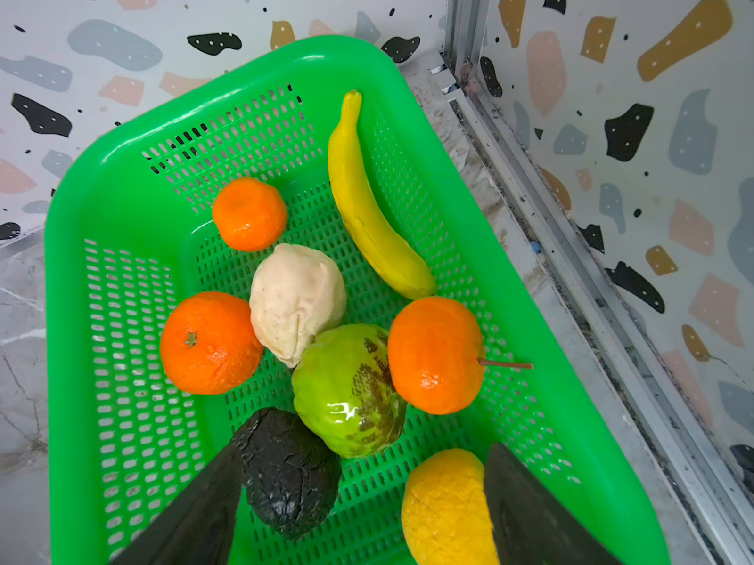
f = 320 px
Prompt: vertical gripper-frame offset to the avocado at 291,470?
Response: Down by 0.088m

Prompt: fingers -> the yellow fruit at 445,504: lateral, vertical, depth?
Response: Right by 0.043m / down by 0.088m / forward by 0.039m

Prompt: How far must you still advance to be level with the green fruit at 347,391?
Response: 0.067m

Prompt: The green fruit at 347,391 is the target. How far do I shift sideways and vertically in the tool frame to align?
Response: Left by 0.010m / down by 0.040m

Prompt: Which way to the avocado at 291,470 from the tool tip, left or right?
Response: Left

